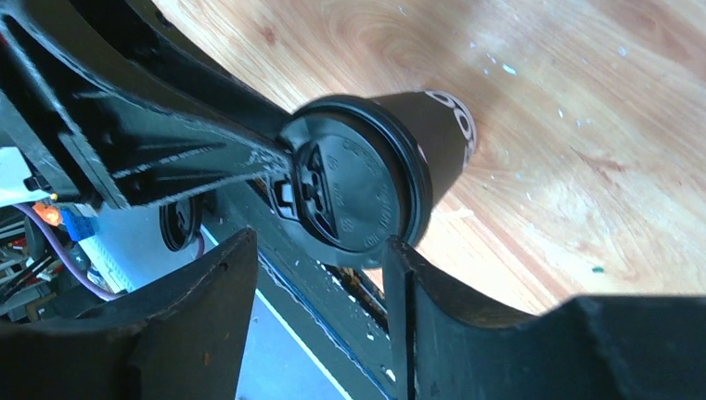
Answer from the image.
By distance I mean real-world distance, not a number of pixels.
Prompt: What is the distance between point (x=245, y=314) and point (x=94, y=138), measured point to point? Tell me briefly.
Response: About 9.6 cm.

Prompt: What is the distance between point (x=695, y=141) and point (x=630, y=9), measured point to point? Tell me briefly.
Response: About 7.2 cm.

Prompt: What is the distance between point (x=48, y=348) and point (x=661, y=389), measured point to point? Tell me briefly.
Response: About 6.0 cm.

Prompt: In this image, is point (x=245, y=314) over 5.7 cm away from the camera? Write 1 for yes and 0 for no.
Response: 1

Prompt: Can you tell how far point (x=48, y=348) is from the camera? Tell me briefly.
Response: The camera is 4.4 cm from point (x=48, y=348).

